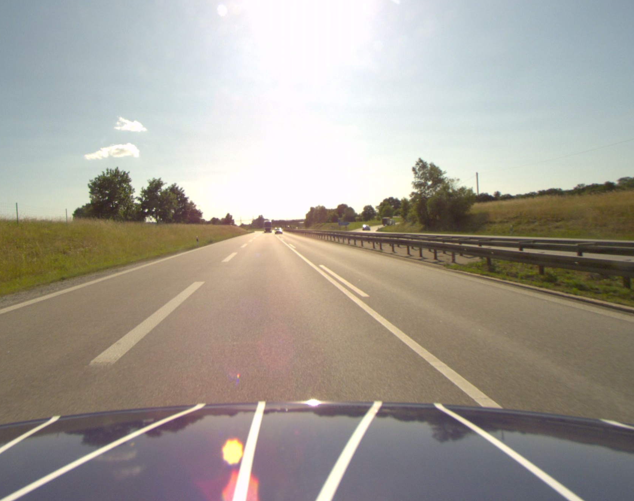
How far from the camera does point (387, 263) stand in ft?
50.2

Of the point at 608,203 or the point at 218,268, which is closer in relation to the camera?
the point at 218,268

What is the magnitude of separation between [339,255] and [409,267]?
6225 millimetres

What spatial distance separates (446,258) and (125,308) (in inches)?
507

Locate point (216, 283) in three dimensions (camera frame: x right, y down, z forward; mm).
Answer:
(-3113, 1005, 10117)

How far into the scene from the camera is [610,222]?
98.3ft

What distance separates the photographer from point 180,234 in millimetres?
42785

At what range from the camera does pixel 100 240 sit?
72.5 feet

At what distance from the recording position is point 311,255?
19756 mm

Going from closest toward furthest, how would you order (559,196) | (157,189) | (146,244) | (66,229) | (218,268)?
1. (218,268)
2. (66,229)
3. (146,244)
4. (559,196)
5. (157,189)

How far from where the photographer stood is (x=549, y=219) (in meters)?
36.3

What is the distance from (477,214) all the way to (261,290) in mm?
47088

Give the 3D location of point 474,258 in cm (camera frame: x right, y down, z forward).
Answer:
(464, 21, 1148)

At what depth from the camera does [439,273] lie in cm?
1214

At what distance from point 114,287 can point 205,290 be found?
10.0 feet

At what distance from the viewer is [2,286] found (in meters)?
10.7

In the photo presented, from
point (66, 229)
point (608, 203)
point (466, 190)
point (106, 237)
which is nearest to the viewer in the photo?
point (66, 229)

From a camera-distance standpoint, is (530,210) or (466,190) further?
(466,190)

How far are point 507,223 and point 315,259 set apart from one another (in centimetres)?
3169

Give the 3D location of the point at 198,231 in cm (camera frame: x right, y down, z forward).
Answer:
(-1975, -304, 5390)

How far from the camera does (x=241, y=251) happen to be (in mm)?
22955

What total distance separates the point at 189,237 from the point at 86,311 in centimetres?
3909

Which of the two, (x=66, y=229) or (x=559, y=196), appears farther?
(x=559, y=196)
